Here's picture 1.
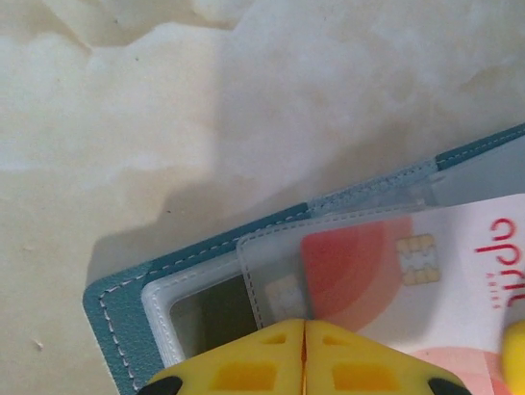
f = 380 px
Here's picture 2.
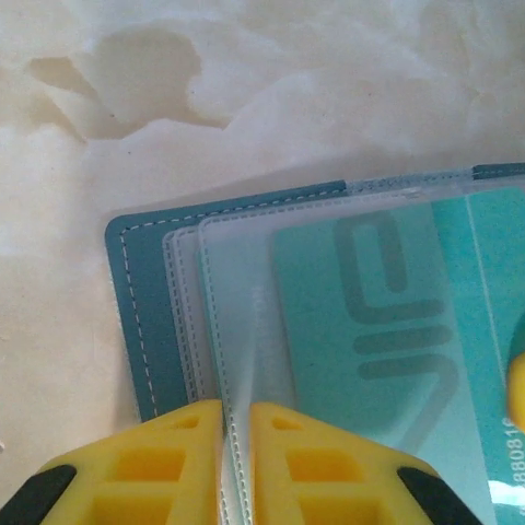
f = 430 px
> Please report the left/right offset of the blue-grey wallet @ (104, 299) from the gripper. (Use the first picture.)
left 4.6 centimeters
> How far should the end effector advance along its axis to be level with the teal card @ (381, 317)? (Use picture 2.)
1.3 centimeters
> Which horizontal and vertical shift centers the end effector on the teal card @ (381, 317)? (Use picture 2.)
right 3.3 centimeters / up 1.9 centimeters
